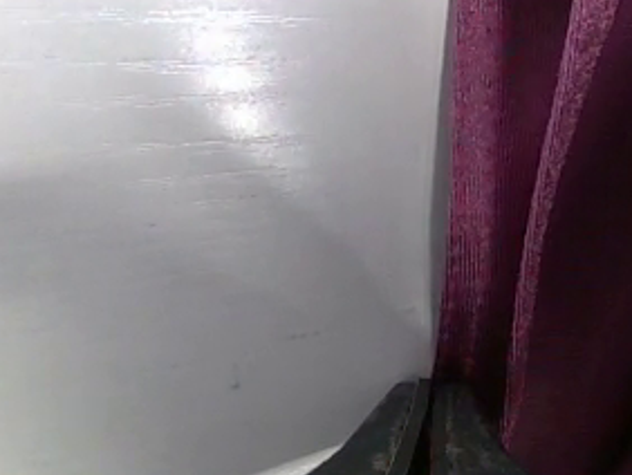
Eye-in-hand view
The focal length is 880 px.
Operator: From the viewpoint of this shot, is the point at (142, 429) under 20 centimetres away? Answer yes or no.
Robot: yes
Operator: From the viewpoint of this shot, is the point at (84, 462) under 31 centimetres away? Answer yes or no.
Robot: yes
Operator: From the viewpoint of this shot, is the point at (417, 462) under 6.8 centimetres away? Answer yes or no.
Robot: no
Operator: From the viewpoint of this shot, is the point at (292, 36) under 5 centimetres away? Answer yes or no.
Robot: no
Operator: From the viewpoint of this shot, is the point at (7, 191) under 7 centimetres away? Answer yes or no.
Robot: no
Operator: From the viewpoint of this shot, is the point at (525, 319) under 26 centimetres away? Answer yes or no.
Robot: yes
